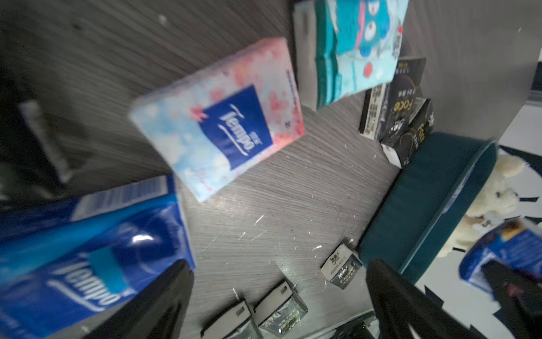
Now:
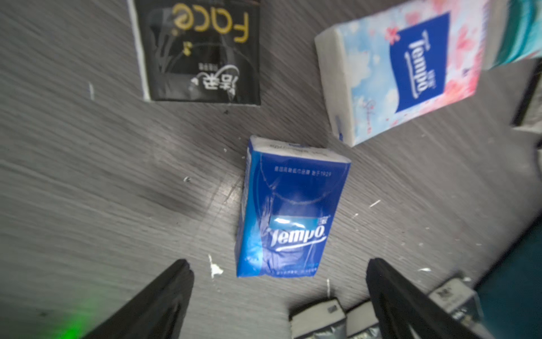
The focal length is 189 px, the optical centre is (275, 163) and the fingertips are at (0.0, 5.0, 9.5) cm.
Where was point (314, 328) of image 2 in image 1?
[224, 335]
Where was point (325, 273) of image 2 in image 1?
[228, 285]
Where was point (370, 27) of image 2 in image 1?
[171, 109]
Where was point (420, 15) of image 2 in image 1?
[224, 91]
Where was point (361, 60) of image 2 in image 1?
[171, 140]
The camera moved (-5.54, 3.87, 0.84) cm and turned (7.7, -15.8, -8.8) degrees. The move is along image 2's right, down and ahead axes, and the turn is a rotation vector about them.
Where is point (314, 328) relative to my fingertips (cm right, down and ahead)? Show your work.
Same point in image 1: (224, 335)
Lens distortion: small
Without the rotation = (224, 335) rotated by (-7.7, 15.8, 8.8) degrees = (244, 368)
Disparity in x = 244 − 314 = -70 px
Pixels from centre = 244 − 275 = -31 px
Depth = (focal length × move right − pixels from centre × move ahead) ÷ disparity = (189 × (-5.54) − (-31) × 0.84) ÷ (-70) = (-1047.06 − (-26.04)) ÷ (-70) = -1021.02 ÷ (-70) = 14.6 cm
Right of the camera ≈ 3.0 cm
Down from the camera ≈ 11.9 cm
From the fingertips = (right, down, depth) − fingertips = (3.0, 11.9, 14.6) − (0.0, 5.0, 9.5) = (3.0, 6.9, 5.1) cm
If I closed now, would that point be between the fingertips? no
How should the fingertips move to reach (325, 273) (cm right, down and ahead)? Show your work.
Same point in image 1: (228, 285)
Lens distortion: small
Without the rotation = (228, 285) rotated by (-7.7, 15.8, 8.8) degrees = (258, 312)
Disparity in x = 258 − 325 = -67 px
Pixels from centre = 258 − 275 = -17 px
Depth = (focal length × move right − pixels from centre × move ahead) ÷ disparity = (189 × (-5.54) − (-17) × 0.84) ÷ (-67) = (-1047.06 − (-14.28)) ÷ (-67) = -1032.78 ÷ (-67) = 15.4 cm
Right of the camera ≈ 4.1 cm
Down from the camera ≈ 8.4 cm
From the fingertips = (right, down, depth) − fingertips = (4.1, 8.4, 15.4) − (0.0, 5.0, 9.5) = (4.1, 3.4, 5.9) cm
If I closed now, would that point be between the fingertips? no
